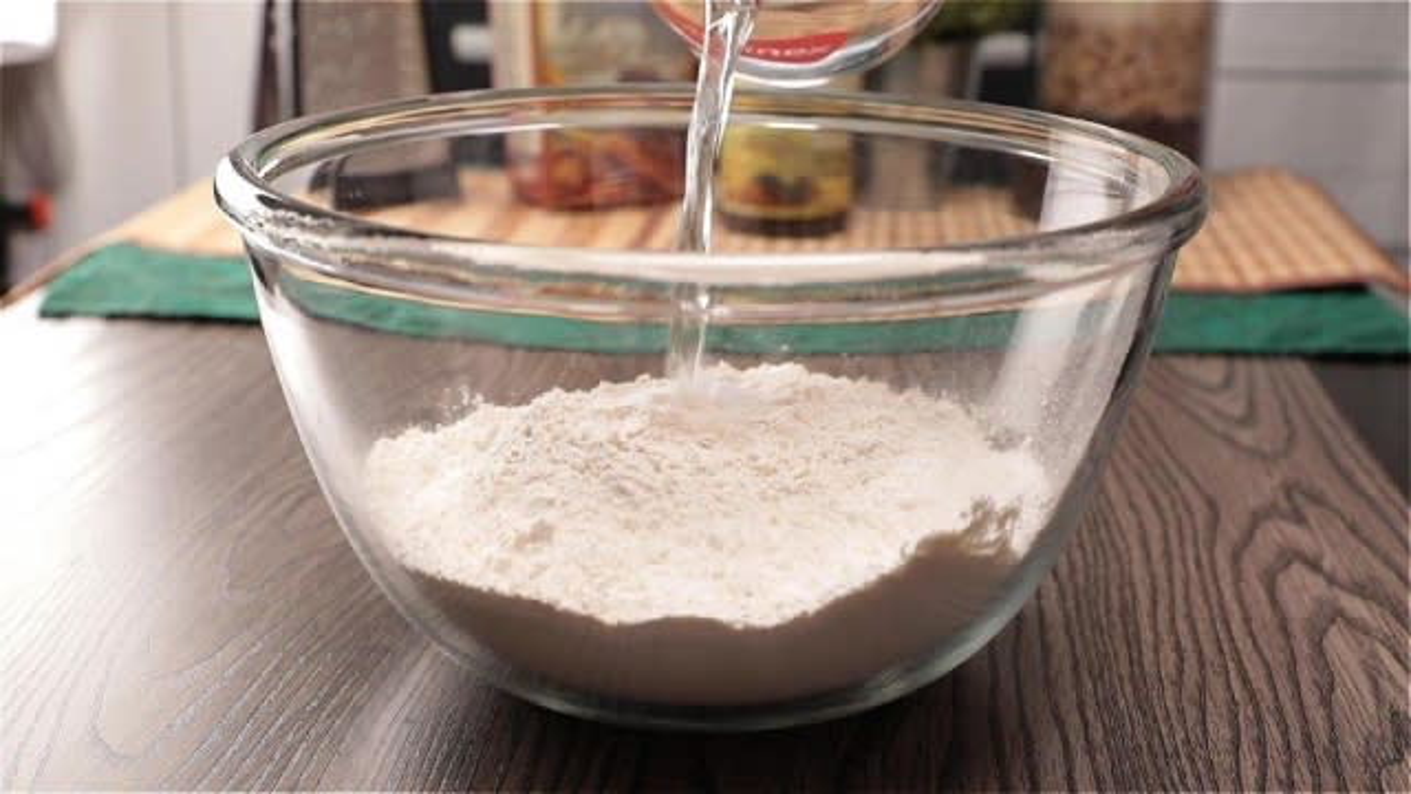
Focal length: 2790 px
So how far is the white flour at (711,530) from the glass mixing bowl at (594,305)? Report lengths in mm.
66 mm
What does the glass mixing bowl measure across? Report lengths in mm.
219 mm
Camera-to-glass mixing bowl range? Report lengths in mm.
663 mm
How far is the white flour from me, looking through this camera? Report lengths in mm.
688 mm
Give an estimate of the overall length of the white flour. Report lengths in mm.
165 mm
